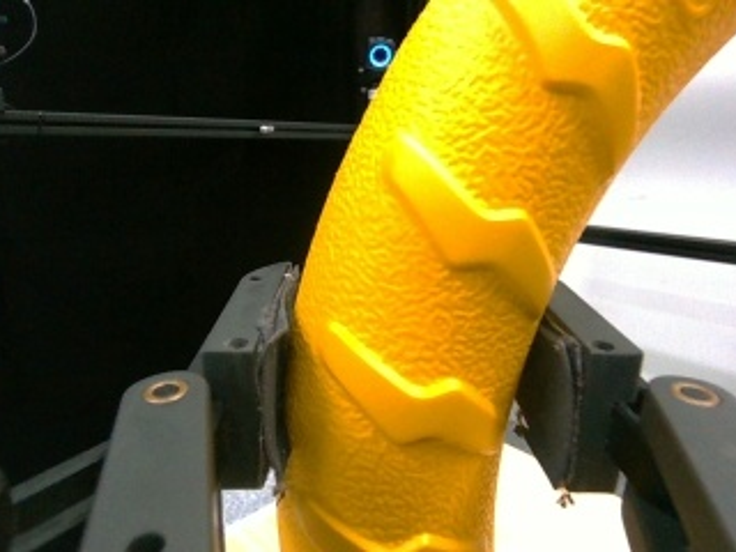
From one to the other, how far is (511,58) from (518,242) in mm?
23

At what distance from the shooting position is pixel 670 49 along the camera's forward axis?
0.06 meters

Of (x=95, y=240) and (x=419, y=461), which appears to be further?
(x=95, y=240)

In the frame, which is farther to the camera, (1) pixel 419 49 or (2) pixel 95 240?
(2) pixel 95 240

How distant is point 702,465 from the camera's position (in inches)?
2.20

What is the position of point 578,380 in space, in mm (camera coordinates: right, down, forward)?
(31, 15, 74)

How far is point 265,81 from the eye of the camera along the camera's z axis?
3.882 feet

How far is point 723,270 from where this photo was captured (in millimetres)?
1492

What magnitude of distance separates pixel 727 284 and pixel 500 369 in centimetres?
175.0

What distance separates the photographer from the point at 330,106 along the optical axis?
51.85 inches

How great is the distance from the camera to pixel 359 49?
130.9cm

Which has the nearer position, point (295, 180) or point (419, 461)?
point (419, 461)

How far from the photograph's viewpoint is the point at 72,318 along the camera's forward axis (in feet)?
3.33

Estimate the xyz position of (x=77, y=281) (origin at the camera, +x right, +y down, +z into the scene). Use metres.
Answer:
(-0.597, 0.012, 1.007)

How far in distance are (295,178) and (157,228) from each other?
1.213 feet

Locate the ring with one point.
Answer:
(445, 288)

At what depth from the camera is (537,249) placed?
68 mm

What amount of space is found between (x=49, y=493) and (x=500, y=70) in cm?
7.7
